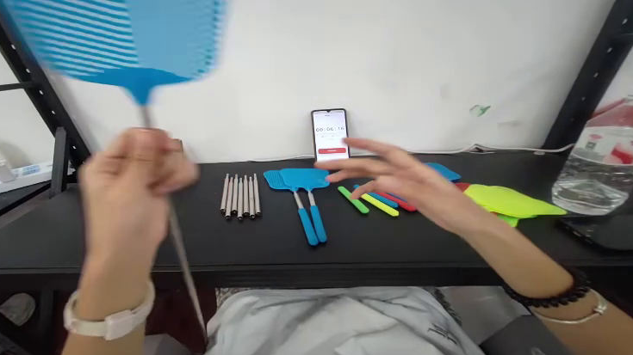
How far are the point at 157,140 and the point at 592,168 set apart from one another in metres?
0.58

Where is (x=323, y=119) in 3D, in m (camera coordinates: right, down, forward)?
(0.013, -0.173, 0.616)

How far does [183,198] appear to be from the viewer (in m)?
0.50

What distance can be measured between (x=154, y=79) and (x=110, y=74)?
0.02 m

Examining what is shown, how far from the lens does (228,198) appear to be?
0.50 metres

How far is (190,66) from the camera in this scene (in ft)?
0.44

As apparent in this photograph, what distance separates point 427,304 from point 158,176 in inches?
19.82

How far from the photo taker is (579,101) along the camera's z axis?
64.5cm

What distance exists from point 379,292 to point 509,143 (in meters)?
0.55

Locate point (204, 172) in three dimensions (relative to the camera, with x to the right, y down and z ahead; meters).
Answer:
(-0.265, -0.016, 0.616)

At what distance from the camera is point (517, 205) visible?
47.2 cm

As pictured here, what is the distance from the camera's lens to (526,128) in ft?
2.30

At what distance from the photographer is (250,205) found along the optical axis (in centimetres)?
47.3

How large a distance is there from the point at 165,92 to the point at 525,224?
0.75 meters

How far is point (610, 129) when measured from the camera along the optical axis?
397 mm

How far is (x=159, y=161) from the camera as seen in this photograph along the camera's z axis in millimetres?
166

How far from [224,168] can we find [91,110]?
0.39 m

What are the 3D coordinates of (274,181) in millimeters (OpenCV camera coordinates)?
(-87, 9, 553)
